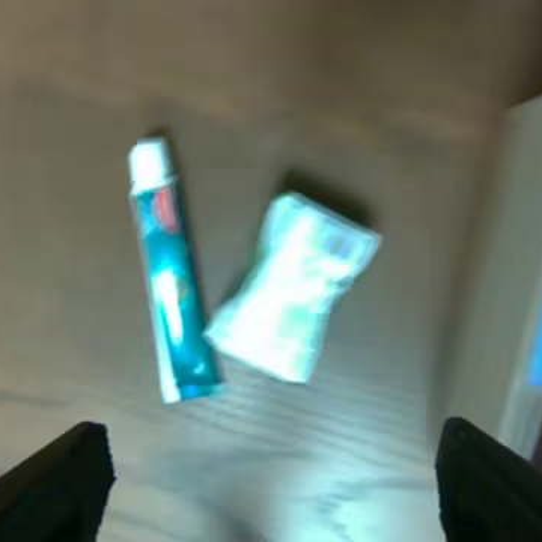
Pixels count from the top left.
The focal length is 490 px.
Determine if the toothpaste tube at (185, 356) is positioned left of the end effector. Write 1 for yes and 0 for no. 1
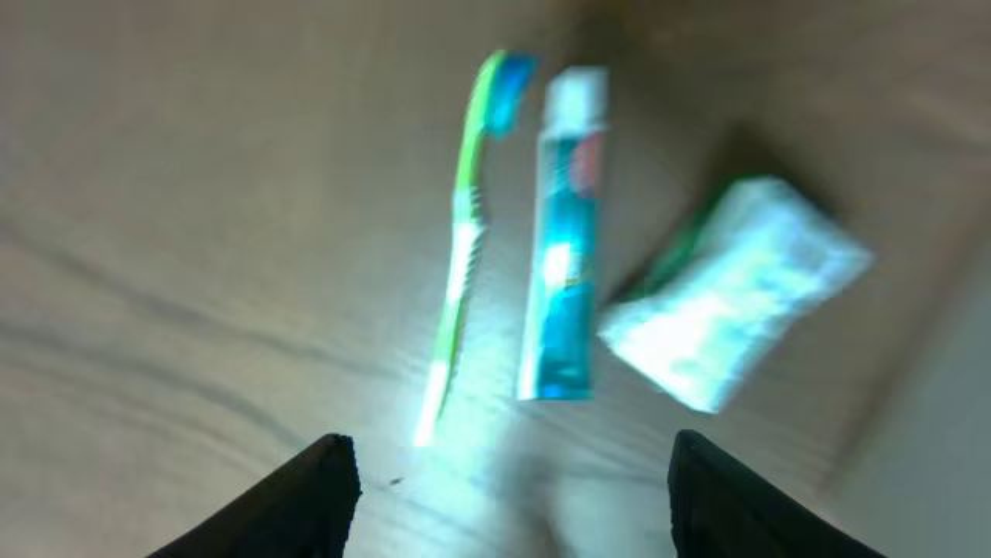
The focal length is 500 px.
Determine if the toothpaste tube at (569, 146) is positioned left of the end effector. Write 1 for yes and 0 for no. 0
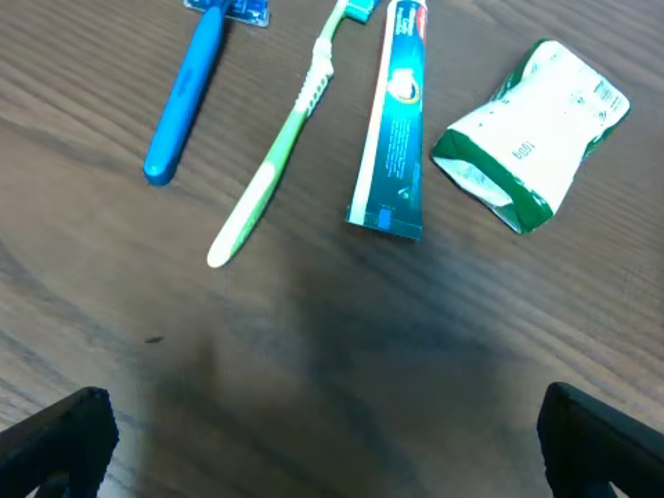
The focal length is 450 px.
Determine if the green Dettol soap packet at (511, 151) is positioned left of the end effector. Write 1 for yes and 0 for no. 0
